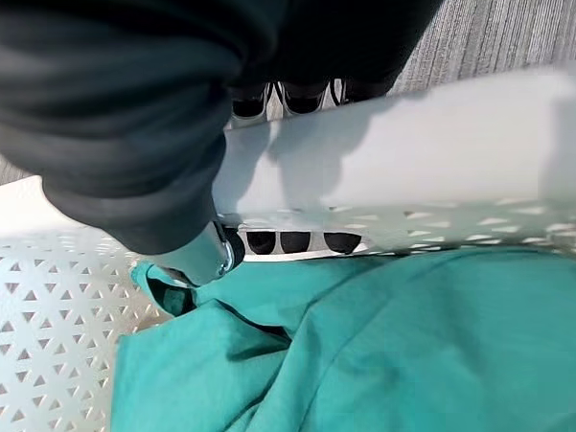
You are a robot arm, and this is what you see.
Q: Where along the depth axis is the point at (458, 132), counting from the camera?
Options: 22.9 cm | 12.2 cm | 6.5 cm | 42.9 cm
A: 6.5 cm
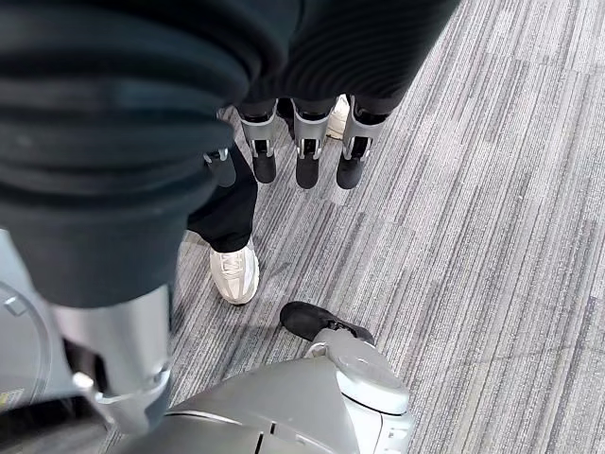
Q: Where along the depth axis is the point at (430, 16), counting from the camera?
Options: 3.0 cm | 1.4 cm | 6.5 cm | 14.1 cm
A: 6.5 cm
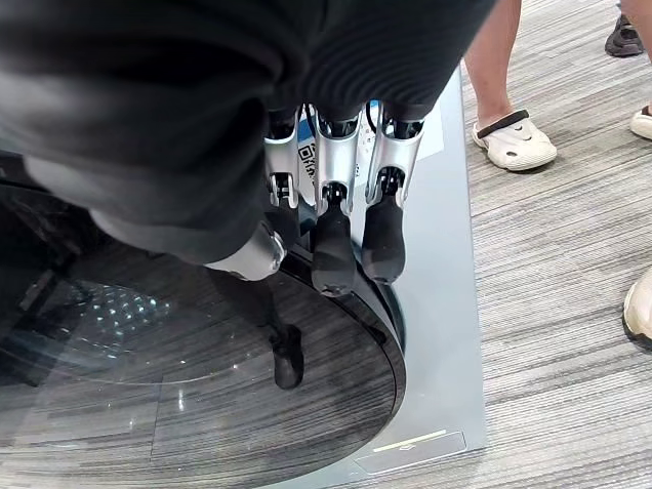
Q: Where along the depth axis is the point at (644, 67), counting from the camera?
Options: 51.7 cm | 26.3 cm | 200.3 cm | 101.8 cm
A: 101.8 cm
